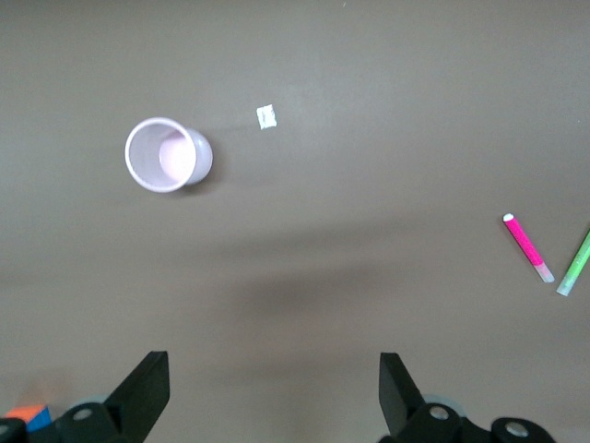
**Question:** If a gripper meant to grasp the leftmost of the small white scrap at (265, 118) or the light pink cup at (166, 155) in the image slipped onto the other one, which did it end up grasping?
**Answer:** the small white scrap

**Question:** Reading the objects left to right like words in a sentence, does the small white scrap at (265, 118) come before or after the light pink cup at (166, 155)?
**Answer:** after

